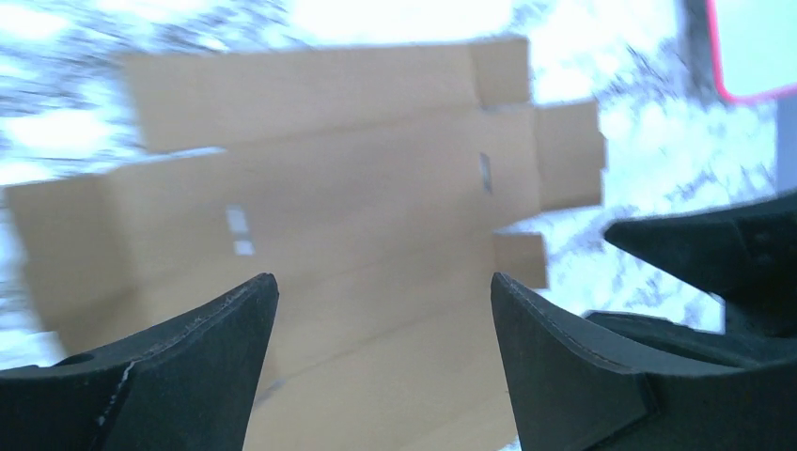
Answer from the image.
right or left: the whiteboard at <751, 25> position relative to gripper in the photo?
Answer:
right
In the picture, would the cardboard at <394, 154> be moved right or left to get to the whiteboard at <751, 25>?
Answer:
right
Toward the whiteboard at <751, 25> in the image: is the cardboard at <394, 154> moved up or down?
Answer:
up
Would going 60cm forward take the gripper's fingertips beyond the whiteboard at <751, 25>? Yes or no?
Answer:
Yes.
